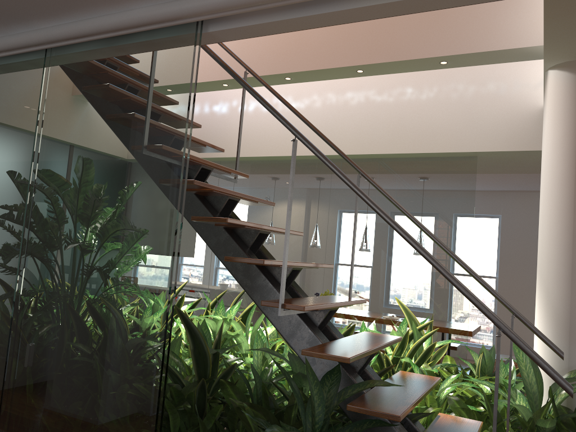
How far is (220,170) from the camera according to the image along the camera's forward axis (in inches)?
110

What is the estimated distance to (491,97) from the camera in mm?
3704

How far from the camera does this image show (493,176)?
19.4ft

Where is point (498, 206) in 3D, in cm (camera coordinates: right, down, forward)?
(339, -16, 802)

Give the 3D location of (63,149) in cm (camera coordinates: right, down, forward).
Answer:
(-104, -31, 231)

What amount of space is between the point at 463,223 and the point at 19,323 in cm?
304

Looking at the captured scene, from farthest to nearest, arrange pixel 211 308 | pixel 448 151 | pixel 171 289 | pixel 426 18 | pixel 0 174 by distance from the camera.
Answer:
pixel 211 308, pixel 448 151, pixel 426 18, pixel 0 174, pixel 171 289

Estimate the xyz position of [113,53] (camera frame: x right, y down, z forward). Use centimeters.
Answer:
(-78, -73, 223)

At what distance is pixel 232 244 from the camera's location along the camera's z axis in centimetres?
242

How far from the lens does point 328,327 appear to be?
2.35 meters

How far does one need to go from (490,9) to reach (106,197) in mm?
2492

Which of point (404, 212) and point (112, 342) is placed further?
point (404, 212)

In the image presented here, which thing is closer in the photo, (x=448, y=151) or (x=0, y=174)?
(x=0, y=174)

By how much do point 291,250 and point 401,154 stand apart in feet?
4.22

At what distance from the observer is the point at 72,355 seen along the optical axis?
7.00 ft

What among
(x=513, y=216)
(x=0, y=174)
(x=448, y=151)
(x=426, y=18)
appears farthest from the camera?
(x=513, y=216)

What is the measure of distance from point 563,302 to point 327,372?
1399 millimetres

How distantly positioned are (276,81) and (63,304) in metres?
2.36

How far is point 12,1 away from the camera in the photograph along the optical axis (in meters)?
2.12

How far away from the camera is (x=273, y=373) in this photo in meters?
2.89

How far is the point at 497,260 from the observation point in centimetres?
803

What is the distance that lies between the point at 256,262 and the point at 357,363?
626 mm
